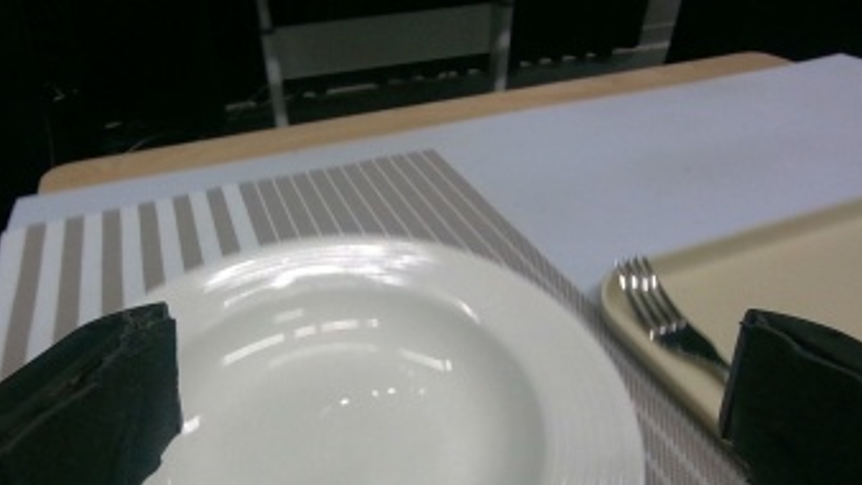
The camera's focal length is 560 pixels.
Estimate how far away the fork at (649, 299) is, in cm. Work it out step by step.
Physical size: about 6.7 cm
Endpoints: (620, 262), (700, 364)
Size in pixels = sqrt((700 - 620)^2 + (364 - 262)^2) = 130 px
Depth = focal length * physical size / size in pixels = 560 * 6.7 / 130 = 28.9 cm
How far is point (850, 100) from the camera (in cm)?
49.1
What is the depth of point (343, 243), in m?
0.27
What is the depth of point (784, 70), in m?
0.55
